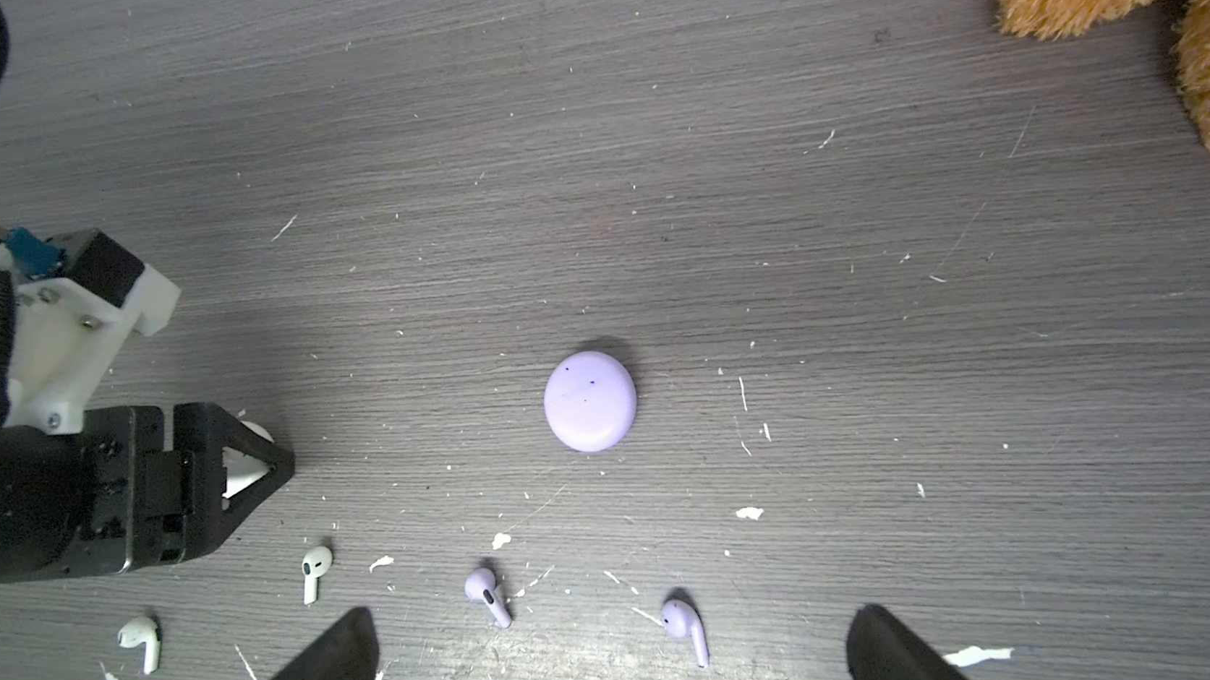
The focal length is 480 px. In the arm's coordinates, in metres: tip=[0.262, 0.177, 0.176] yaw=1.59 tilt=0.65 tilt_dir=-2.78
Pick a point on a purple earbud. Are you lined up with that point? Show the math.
Purple earbud: at (680, 618)
Going straight down, the gripper lands at: (691, 504)
Gap right in the image ≈ -0.006 m
Gap up in the image ≈ -0.050 m
Image right, in the arm's axes = (cos(yaw), sin(yaw)) = (cos(1.59), sin(1.59)) = (-0.019, 1.000)
Image up, in the arm's axes = (-sin(yaw), cos(yaw)) = (-1.000, -0.019)
Move = gap right × image right + gap up × image up = -0.006 × (-0.019, 1.000) + (-0.050) × (-1.000, -0.019) = (0.050, -0.005) m
New position = tip + move = (0.262, 0.177) + (0.050, -0.005) = (0.312, 0.172) m
Length of the move = √(0.050² + (-0.005)²) = 0.050 m
Lined up (within 0.02 m)? 0.050 ≥ 0.02, so no
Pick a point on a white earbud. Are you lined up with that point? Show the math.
White earbud: at (139, 630)
Going straight down, the gripper lands at: (691, 504)
Gap right in the image ≈ -0.338 m
Gap up in the image ≈ -0.080 m
Image right, in the arm's axes = (cos(yaw), sin(yaw)) = (cos(1.59), sin(1.59)) = (-0.019, 1.000)
Image up, in the arm's axes = (-sin(yaw), cos(yaw)) = (-1.000, -0.019)
Move = gap right × image right + gap up × image up = -0.338 × (-0.019, 1.000) + (-0.080) × (-1.000, -0.019) = (0.086, -0.336) m
New position = tip + move = (0.262, 0.177) + (0.086, -0.336) = (0.348, -0.159) m
Length of the move = √(0.086² + (-0.336)²) = 0.347 m
Lined up (within 0.02 m)? 0.347 ≥ 0.02, so no
